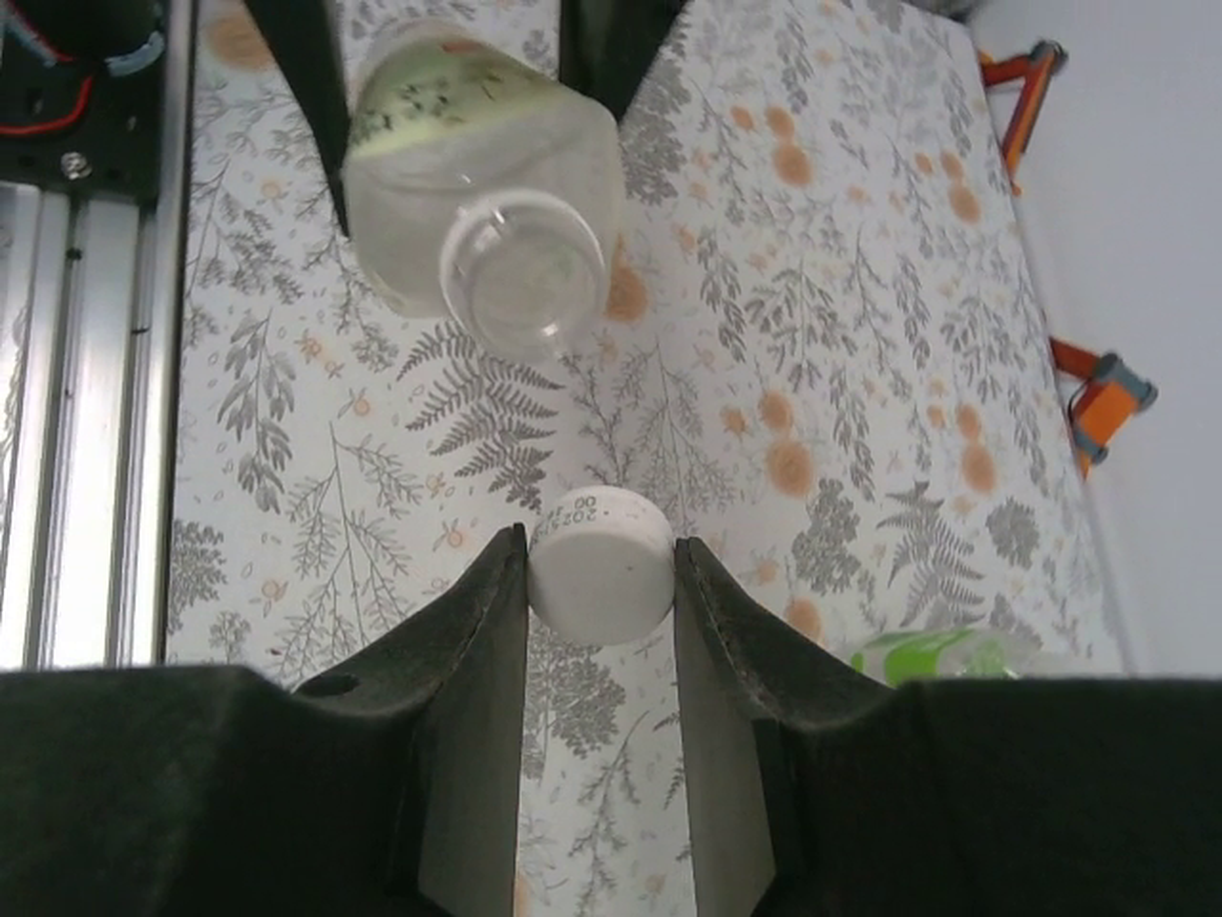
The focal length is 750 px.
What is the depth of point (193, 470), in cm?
37.2
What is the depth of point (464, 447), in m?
0.43
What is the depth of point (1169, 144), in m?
0.65
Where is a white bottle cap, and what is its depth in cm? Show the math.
Position in the image: (602, 562)
Endpoints: (529, 563), (672, 568)
Size in the image = √((672 - 529)² + (568 - 563)²) = 143 px
True size ≈ 2.6 cm
Depth = focal length × true size / size in the image = 750 × 2.6 / 143 = 13.6 cm
